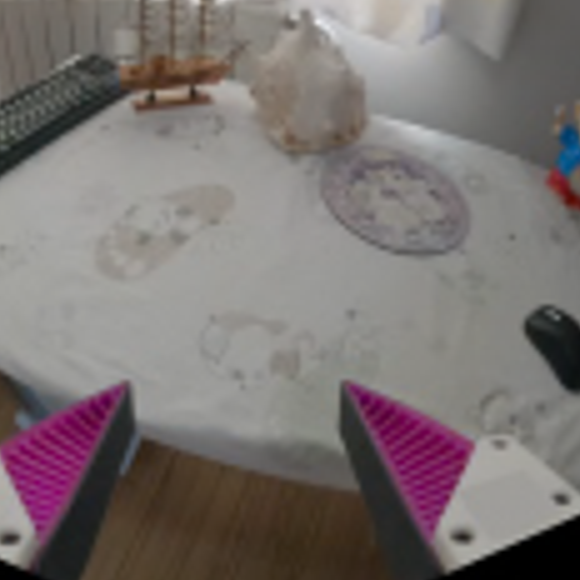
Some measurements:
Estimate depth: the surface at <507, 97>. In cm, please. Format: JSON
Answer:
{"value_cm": 85}
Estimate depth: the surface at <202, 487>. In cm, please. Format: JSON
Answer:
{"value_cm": 105}
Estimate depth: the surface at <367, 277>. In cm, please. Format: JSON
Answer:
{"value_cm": 50}
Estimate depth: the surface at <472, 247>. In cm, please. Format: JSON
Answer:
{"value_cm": 56}
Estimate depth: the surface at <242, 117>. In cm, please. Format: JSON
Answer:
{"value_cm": 66}
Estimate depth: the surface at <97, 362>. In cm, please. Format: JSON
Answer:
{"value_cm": 38}
